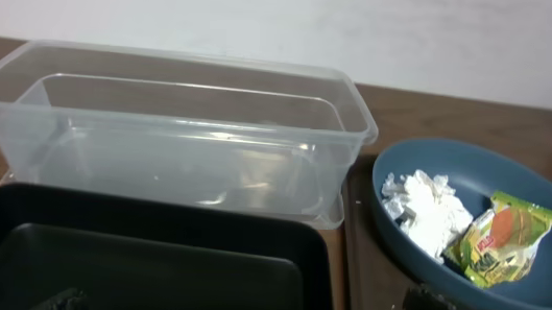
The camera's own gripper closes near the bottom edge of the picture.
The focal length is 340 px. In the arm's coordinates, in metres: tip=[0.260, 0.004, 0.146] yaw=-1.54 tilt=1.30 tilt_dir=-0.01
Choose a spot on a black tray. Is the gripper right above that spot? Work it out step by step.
Black tray: pixel (202, 281)
Spot straight below the gripper: below the image
Error right in the image ≈ -0.013 m
Error up in the image ≈ 0.100 m
Image right, in the arm's axes = (cos(yaw), sin(yaw)) = (cos(-1.54), sin(-1.54)) = (0.031, -1.000)
Image up, in the arm's axes = (-sin(yaw), cos(yaw)) = (1.000, 0.031)
Move = error right * image right + error up * image up = -0.013 * (0.031, -1.000) + 0.100 * (1.000, 0.031) = (0.100, 0.016) m
Goal = tip + move = (0.260, 0.004) + (0.100, 0.016) = (0.360, 0.020) m
Distance to move = sqrt(0.100^2 + 0.016^2) = 0.101 m
Lined up (within 0.02 m)? 0.101 >= 0.02, so no
